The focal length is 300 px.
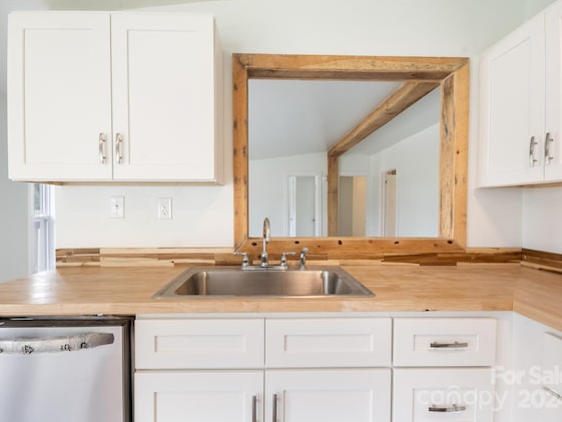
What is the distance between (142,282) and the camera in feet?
4.22

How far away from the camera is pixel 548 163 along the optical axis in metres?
1.22

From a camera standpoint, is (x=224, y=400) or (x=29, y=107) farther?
(x=29, y=107)

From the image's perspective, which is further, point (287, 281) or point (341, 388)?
point (287, 281)

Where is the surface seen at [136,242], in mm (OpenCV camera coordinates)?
(-778, 166, 1611)

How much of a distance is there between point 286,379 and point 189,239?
89cm

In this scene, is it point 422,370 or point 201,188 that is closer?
point 422,370

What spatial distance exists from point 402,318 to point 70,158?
4.81 ft

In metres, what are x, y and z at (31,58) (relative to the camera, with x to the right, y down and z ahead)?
(-1.05, -0.64, 1.25)

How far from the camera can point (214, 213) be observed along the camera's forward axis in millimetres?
1631

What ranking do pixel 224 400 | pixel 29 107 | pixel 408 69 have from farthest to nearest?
pixel 408 69 → pixel 29 107 → pixel 224 400

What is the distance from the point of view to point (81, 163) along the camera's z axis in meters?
1.28

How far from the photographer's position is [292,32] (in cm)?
164

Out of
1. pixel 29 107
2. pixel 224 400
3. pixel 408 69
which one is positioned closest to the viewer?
pixel 224 400

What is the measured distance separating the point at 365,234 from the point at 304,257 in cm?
523

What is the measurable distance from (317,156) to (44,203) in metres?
4.34

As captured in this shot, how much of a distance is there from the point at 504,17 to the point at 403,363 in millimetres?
1903

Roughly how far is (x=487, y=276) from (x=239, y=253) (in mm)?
1199

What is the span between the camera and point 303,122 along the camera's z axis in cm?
379

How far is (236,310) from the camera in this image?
1018 millimetres

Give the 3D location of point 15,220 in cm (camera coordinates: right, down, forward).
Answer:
(-256, 9, 286)

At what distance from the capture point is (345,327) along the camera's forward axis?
104 cm

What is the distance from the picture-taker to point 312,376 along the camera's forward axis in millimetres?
1029
